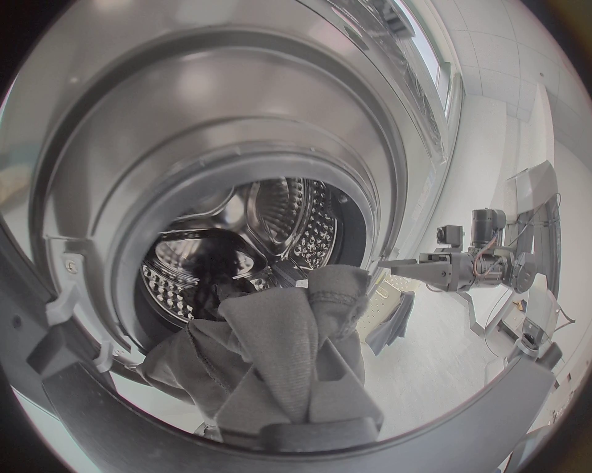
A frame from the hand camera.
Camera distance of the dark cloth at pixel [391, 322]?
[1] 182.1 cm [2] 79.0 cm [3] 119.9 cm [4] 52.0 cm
[4]
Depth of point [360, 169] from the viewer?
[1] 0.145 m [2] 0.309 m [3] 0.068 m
[1]
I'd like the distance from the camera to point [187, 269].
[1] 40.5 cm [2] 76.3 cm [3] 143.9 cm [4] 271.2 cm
[1]
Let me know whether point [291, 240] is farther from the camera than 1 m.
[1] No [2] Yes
[1]
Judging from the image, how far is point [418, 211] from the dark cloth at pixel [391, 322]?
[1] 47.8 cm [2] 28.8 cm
[1]
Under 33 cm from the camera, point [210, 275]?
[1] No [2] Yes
[1]
